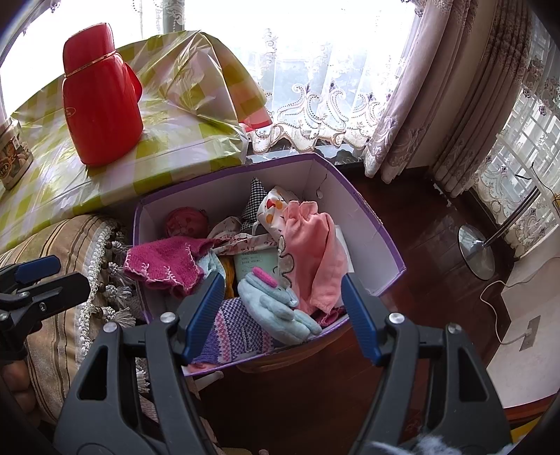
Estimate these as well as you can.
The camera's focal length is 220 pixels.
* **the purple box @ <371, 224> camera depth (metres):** 0.293
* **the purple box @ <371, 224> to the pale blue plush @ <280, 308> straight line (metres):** 0.190
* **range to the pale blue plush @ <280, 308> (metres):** 0.171
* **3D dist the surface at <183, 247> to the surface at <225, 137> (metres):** 0.173
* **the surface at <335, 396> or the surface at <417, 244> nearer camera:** surface at <335, 396>
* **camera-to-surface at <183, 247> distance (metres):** 0.252
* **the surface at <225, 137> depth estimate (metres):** 0.306
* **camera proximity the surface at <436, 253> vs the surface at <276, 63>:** surface at <276, 63>
